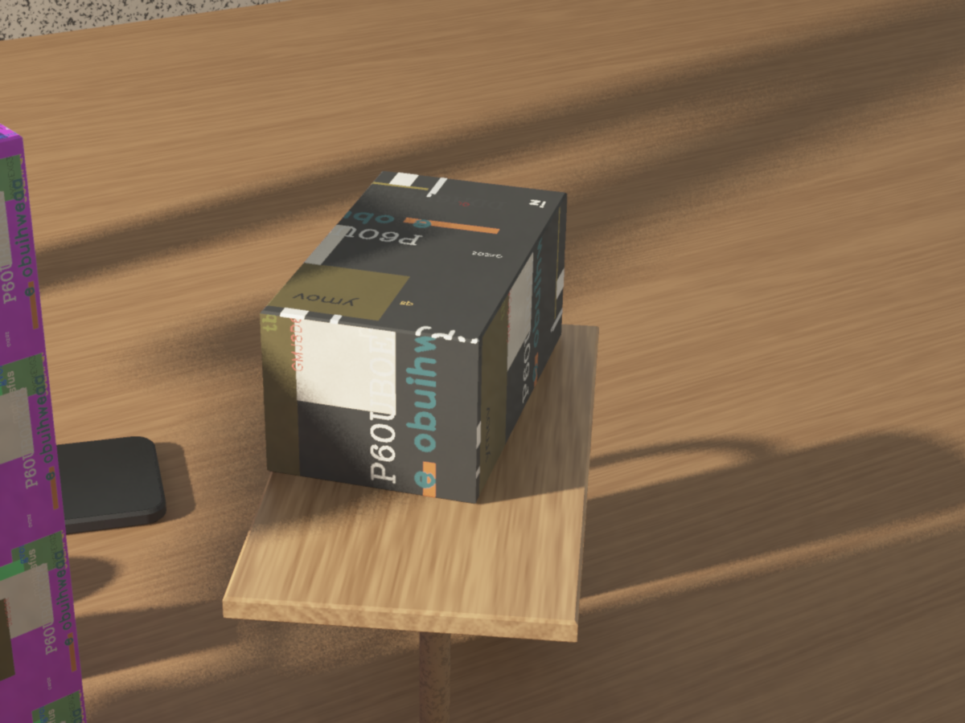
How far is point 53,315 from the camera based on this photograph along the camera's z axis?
1.047 metres

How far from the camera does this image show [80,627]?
0.778m

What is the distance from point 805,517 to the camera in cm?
86.7

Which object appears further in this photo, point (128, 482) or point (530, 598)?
point (128, 482)

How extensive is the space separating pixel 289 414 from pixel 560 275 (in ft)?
0.443

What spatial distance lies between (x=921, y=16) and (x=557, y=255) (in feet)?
3.486

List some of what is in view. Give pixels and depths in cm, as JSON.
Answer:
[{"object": "box", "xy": [414, 336], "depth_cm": 55.4}]

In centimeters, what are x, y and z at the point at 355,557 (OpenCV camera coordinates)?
(-3.9, 6.1, 55.0)

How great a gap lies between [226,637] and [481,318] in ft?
0.895

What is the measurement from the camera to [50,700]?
0.644 meters

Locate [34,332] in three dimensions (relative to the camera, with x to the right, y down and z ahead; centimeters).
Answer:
(-14.6, -1.0, 58.1)

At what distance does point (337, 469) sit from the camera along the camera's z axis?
0.585m

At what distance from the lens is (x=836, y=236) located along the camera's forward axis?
1170mm

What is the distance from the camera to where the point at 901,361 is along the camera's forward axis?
3.329 ft

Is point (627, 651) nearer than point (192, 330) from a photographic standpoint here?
Yes

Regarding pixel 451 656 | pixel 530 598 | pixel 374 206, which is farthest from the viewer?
pixel 451 656

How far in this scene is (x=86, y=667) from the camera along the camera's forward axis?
75.3 cm

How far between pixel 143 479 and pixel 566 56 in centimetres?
73.5
